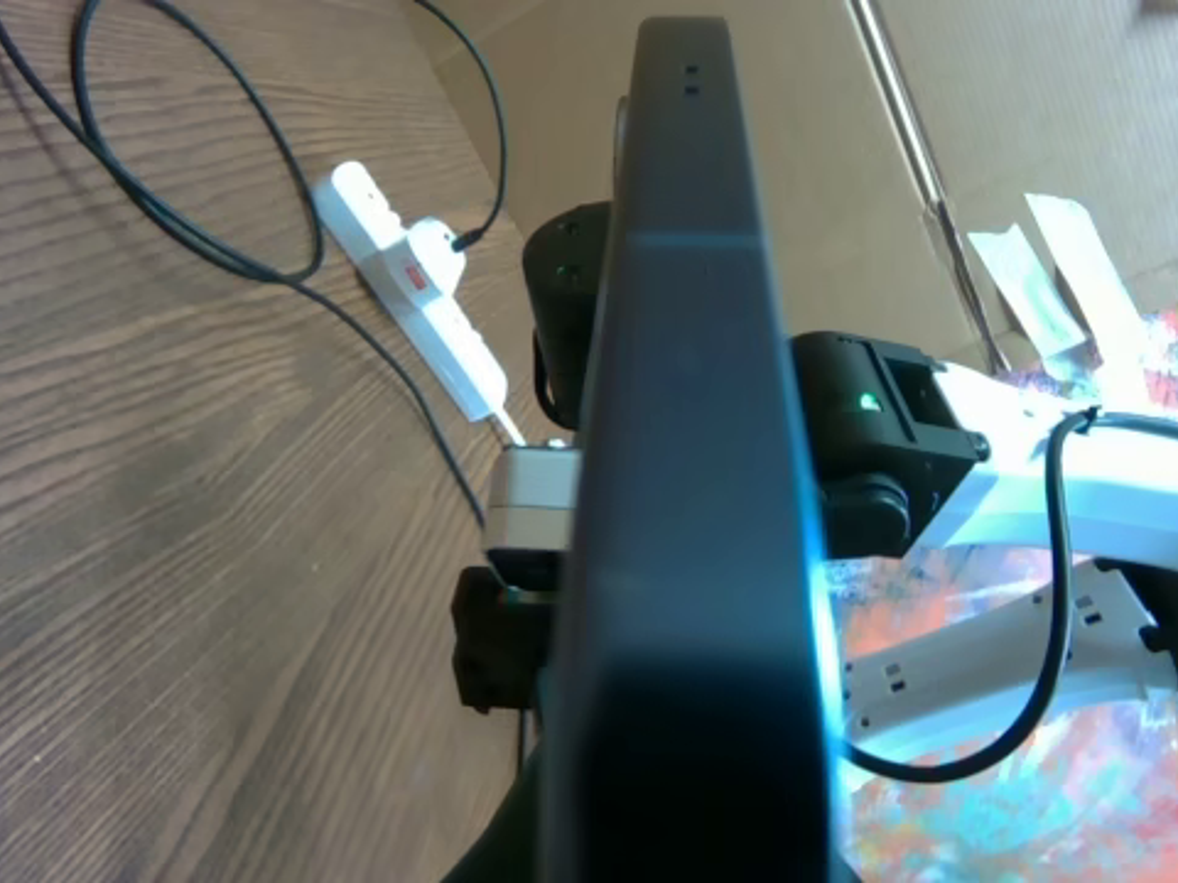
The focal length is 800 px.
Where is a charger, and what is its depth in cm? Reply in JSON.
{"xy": [411, 266], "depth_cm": 54.2}
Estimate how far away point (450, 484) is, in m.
0.56
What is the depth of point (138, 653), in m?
0.29
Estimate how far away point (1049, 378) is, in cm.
92.2
